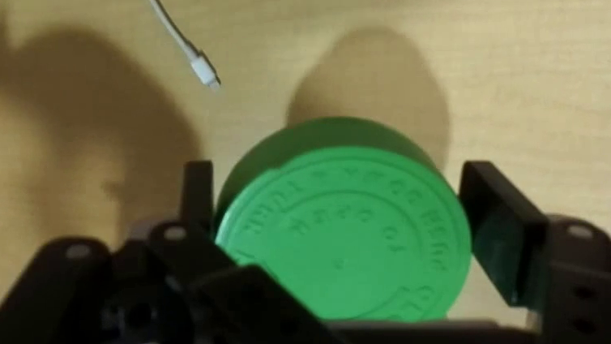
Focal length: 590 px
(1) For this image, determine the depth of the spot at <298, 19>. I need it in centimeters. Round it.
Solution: Somewhere near 34 centimeters.
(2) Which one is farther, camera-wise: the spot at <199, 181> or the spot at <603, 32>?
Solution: The spot at <603, 32>, I'd say.
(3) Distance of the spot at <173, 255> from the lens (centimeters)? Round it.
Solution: I'd say 11 centimeters.
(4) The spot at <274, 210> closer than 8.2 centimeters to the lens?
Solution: no
